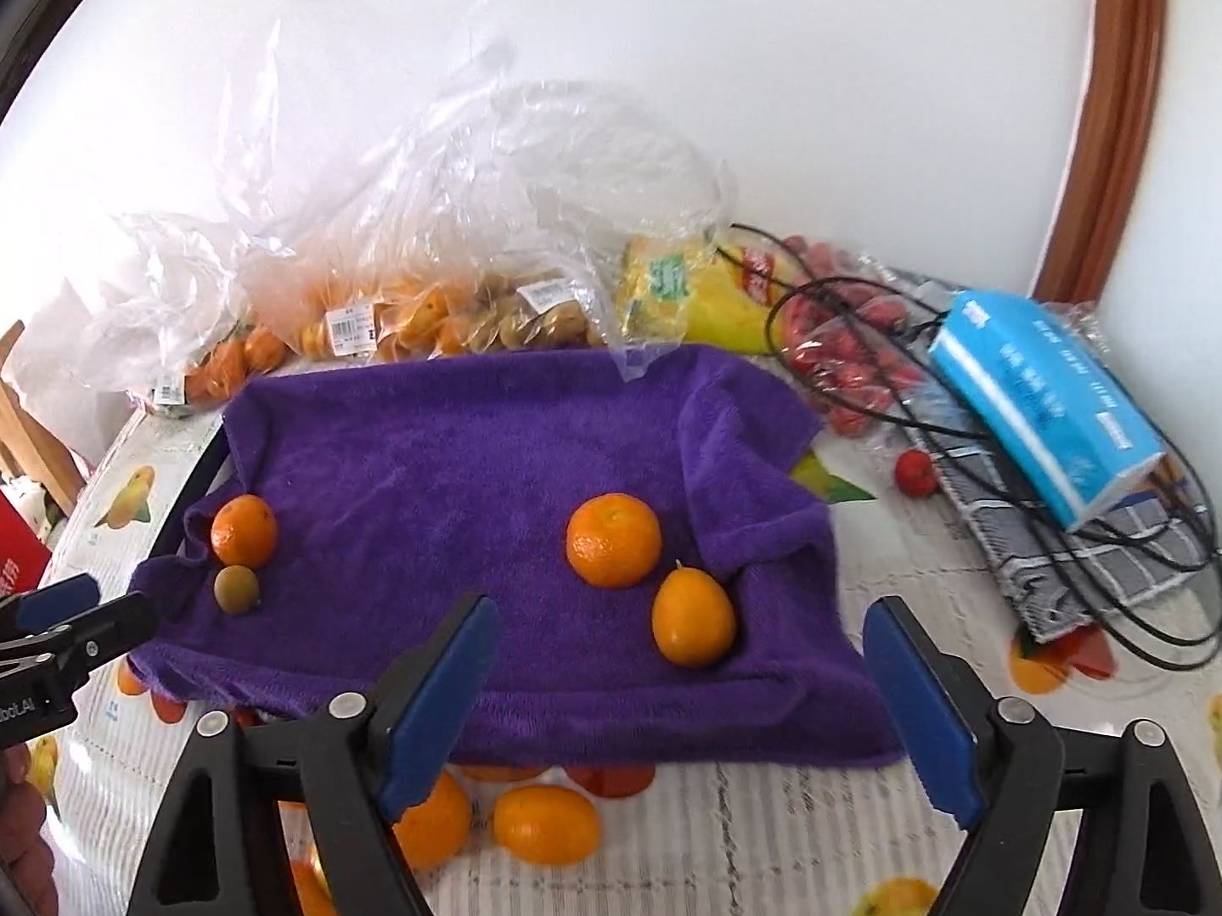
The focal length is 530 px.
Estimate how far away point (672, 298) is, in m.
0.33
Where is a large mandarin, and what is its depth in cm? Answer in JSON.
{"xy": [244, 530], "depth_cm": 19.6}
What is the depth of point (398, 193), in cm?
24.5
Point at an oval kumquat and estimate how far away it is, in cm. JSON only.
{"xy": [694, 617], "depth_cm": 18.8}
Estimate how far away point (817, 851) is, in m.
0.15
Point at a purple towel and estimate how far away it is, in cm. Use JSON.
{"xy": [469, 460], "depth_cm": 27.5}
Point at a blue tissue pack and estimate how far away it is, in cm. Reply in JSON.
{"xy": [1046, 401], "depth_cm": 24.0}
